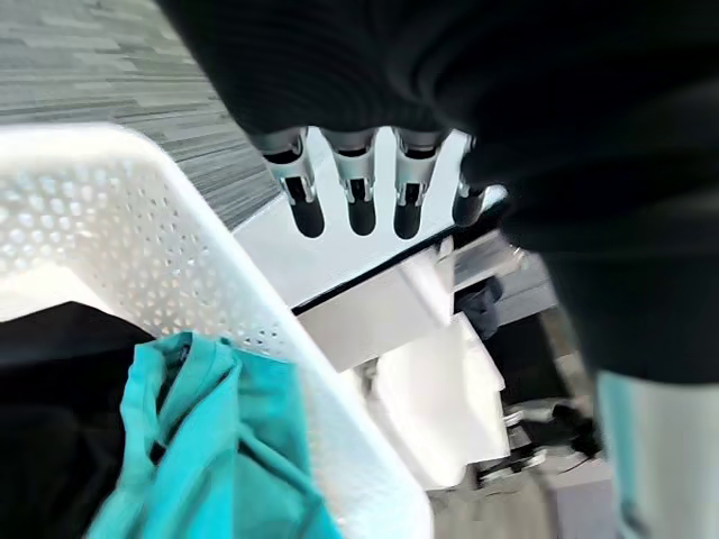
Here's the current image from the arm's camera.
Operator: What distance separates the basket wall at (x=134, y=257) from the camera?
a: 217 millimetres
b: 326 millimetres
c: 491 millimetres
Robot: a
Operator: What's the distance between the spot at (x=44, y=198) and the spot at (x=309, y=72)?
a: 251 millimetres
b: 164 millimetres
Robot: b
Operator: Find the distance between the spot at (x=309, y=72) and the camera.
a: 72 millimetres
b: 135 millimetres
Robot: a
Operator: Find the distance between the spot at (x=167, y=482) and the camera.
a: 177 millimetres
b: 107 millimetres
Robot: a
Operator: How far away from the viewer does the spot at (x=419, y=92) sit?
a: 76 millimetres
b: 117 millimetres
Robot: a
